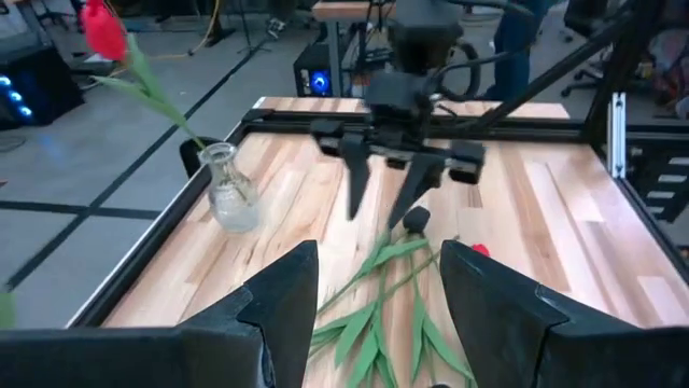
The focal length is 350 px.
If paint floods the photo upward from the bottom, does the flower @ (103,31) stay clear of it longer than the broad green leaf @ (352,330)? Yes
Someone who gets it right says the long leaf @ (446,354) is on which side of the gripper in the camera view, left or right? Right
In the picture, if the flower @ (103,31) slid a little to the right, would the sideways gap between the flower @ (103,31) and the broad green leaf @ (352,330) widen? No
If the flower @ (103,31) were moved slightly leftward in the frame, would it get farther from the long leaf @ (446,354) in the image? Yes
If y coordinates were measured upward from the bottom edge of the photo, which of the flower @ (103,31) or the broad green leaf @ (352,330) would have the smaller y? The broad green leaf
